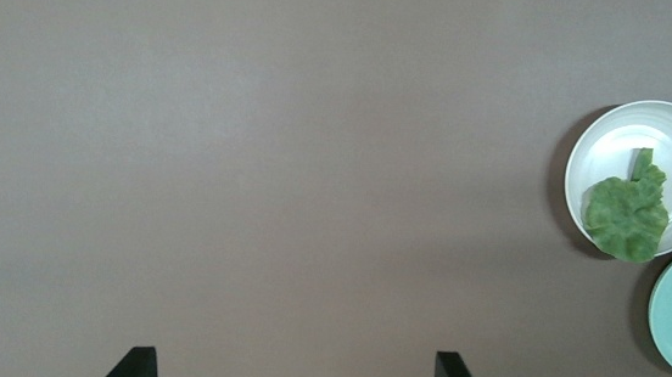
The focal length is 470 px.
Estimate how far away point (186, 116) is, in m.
0.608
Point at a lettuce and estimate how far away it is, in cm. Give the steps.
Location: (627, 215)
Edge pixels: (588, 205), (664, 205)
Size in pixels = 664 - 588 = 76 px
Physical size ≈ 9.0 cm
Distance = focal length * physical size / size in pixels = 470 * 9.0 / 76 = 55.7 cm
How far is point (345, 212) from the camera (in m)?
0.619
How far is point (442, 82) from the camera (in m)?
0.599
